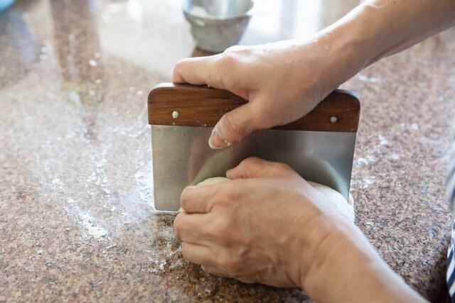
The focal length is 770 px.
The estimated depth of the pale dough @ (320, 188) from the camera is 56 cm.
When the wooden handle @ (225, 101) and pixel (83, 101) are compared by distance to the camera, the closer is the wooden handle @ (225, 101).
Looking at pixel (2, 147) and pixel (198, 118), the one further back is pixel (2, 147).
The distance from the camera to the bench scraper @ (277, 144) is 56 cm.
